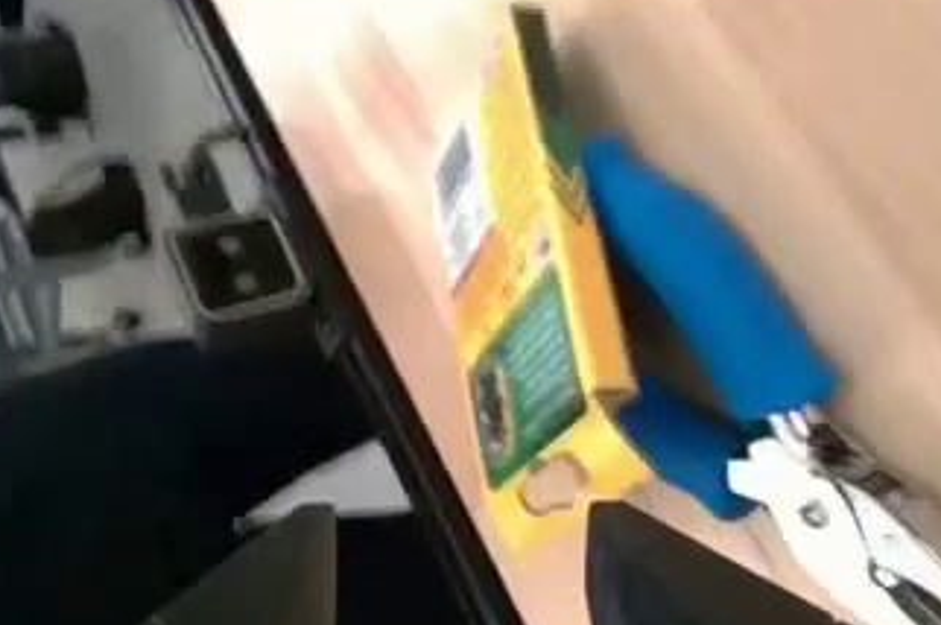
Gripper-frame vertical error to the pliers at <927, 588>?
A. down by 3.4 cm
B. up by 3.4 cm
A
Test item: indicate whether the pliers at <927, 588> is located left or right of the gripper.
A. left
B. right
B
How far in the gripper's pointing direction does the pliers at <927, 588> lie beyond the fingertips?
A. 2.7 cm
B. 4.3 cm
B
